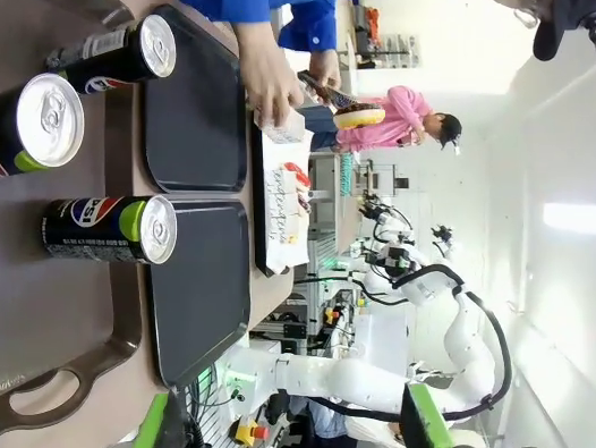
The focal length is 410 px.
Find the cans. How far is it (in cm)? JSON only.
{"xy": [112, 226], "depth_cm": 28.4}
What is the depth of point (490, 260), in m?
4.262
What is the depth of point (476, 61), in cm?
379.7
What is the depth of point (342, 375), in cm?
102.8
